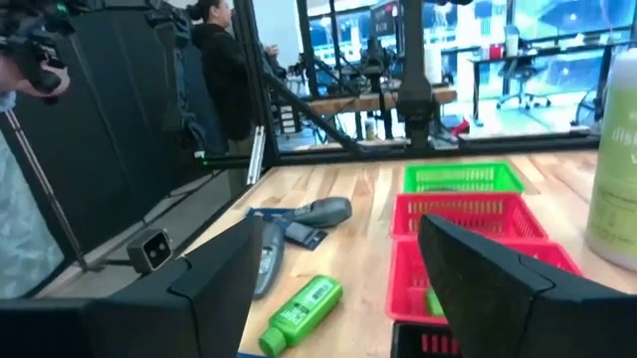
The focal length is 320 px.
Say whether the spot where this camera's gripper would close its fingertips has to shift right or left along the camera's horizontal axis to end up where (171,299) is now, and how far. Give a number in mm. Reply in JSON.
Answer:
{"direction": "left", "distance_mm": 36}

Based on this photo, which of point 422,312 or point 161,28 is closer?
point 422,312

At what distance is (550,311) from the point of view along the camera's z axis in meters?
0.061

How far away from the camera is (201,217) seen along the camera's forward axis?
2.598 meters

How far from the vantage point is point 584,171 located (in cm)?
56.0

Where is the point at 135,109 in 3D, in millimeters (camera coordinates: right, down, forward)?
(-1553, -586, 2770)

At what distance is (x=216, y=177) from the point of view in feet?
11.623

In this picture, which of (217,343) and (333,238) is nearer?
(217,343)

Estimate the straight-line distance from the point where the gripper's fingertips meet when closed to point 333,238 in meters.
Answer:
0.373

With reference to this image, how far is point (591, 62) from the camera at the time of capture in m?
3.680

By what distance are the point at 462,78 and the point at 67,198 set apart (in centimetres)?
448.2

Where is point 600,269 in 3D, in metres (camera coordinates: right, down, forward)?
(0.300, 0.097, 0.339)

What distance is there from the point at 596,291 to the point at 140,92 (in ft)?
10.808

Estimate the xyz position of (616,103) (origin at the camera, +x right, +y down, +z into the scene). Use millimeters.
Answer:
(294, -73, 314)

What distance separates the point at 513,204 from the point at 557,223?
0.087 metres

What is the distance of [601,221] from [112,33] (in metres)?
3.208

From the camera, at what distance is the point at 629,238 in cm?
32.2

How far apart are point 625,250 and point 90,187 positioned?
2.772 meters

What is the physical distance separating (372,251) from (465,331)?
34.7 cm

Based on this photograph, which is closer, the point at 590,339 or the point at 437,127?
the point at 590,339

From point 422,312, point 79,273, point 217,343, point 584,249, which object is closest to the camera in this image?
point 217,343

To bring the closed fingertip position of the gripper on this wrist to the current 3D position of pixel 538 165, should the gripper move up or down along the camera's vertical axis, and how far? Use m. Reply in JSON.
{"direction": "up", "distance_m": 0.042}

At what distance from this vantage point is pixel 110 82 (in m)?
2.538

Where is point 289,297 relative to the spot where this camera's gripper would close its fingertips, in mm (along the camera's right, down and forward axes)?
(-42, 118, 260)

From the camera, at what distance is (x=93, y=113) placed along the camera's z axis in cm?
236.3

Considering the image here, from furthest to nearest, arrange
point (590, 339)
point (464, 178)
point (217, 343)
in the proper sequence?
point (464, 178), point (217, 343), point (590, 339)

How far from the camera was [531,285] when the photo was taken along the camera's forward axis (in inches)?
2.57
